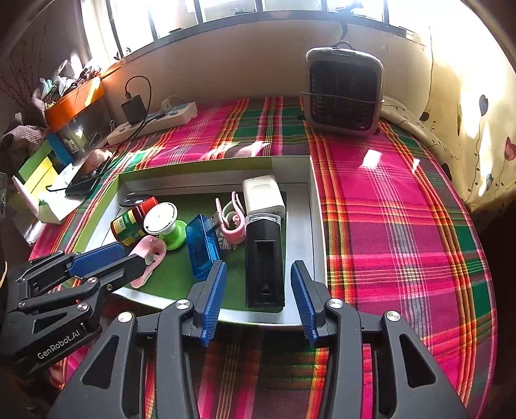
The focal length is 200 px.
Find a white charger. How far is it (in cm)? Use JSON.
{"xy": [263, 195], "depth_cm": 17.2}
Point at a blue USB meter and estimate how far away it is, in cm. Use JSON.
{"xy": [203, 244], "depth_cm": 15.1}
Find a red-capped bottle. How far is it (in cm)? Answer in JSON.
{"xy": [132, 219], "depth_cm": 16.5}
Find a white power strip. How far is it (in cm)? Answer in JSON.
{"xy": [151, 124], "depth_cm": 36.1}
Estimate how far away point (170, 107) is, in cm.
38.2
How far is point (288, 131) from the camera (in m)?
0.29
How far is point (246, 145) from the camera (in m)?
0.27
